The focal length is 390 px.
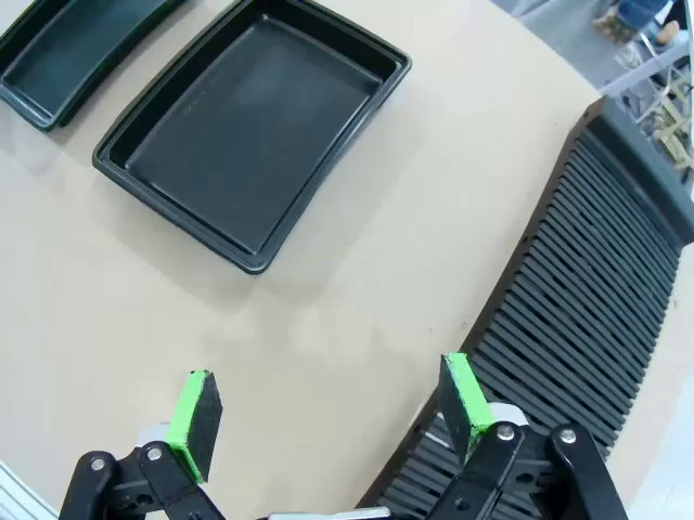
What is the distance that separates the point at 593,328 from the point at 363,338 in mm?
188

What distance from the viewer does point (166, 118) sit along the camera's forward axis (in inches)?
9.46

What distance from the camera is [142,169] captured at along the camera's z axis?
234 mm

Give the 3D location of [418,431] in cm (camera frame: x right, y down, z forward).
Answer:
(4.6, 10.8, 24.1)

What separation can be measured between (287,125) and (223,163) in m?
0.052

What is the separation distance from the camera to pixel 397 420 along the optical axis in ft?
0.818

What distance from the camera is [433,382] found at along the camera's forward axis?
25.8 centimetres

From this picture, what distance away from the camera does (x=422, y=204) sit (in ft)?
0.893

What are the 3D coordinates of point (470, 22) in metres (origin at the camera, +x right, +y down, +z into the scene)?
(0.116, -0.233, 0.309)

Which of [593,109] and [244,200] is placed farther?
[593,109]

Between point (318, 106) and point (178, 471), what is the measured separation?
24.7 centimetres

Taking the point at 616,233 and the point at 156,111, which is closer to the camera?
the point at 156,111

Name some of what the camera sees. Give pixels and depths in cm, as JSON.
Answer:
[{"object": "ribbed black rack", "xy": [607, 272], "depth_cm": 27.8}]

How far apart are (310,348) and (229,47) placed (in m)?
0.228

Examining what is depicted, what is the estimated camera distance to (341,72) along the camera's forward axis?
0.271m

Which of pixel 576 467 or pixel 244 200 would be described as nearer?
pixel 576 467

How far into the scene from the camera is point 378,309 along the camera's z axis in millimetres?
256

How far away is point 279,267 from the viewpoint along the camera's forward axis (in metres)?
0.248
